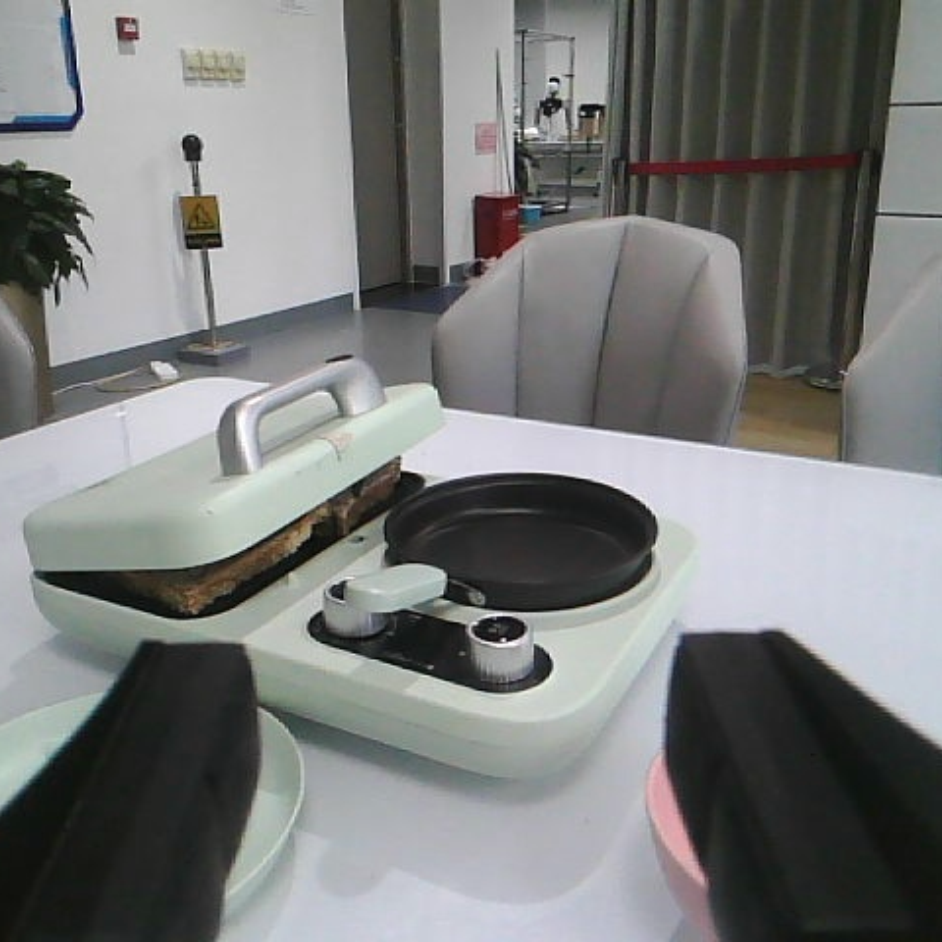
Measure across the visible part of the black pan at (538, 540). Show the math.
True span ≈ 15.6 cm
Opposite edges: (387, 541), (652, 541)
Span in the image = 652 - 387 = 265 px
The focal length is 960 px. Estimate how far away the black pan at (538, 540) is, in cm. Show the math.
Distance = focal length * true span / span in the image = 960 * 15.6 / 265 = 56.5 cm
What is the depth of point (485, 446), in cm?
95.7
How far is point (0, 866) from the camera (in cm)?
7.2
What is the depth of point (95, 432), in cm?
103.2
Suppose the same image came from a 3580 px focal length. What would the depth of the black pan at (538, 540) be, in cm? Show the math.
Distance = focal length * true span / span in the image = 3580 * 15.6 / 265 = 210.7 cm
